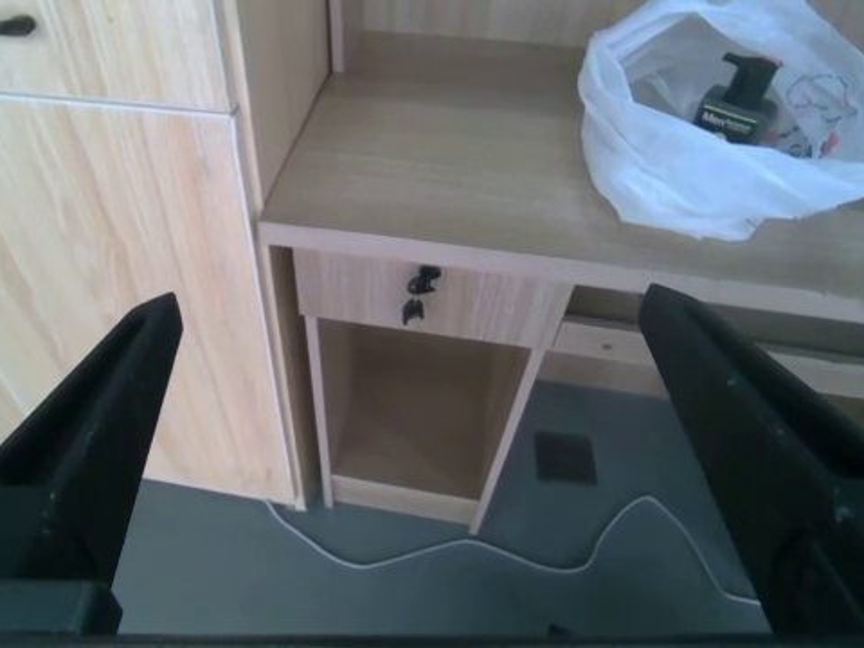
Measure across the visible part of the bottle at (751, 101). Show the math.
Physical span ≈ 5.2 cm
Edge pixels: (719, 86), (776, 114)
Span in pixels = √((776 − 719)² + (114 − 86)²) = 64 px
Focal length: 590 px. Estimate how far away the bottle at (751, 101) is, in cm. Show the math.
Distance from the camera = focal length × physical span / span in pixels = 590 × 5.2 / 64 = 47.9 cm
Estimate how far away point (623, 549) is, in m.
0.95
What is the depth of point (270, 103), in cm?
53.1
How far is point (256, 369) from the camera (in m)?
0.70
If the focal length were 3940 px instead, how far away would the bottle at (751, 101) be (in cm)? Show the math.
Distance from the camera = focal length × physical span / span in pixels = 3940 × 5.2 / 64 = 320.1 cm
